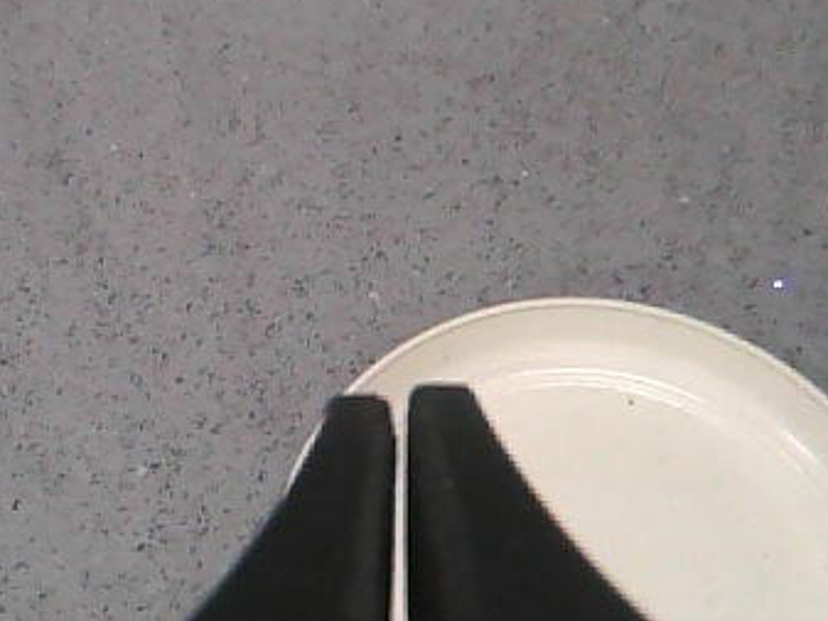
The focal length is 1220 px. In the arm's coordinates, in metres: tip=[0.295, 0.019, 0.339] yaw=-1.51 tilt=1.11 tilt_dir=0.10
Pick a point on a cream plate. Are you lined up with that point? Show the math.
Cream plate: at (743, 541)
Going straight down, the gripper lands: below the image
Error right in the image: about 0.098 m
Error up in the image: about 0.109 m
Image right, in the arm's axes = (cos(yaw), sin(yaw)) = (cos(-1.51), sin(-1.51)) = (0.061, -0.998)
Image up, in the arm's axes = (-sin(yaw), cos(yaw)) = (0.998, 0.061)
Move = error right * image right + error up * image up = 0.098 * (0.061, -0.998) + 0.109 * (0.998, 0.061) = (0.115, -0.091) m
Goal = tip + move = (0.295, 0.019) + (0.115, -0.091) = (0.410, -0.072) m
Distance to move = sqrt(0.115^2 + (-0.091)^2) = 0.147 m
Lined up (within 0.02 m)? 0.147 >= 0.02, so no
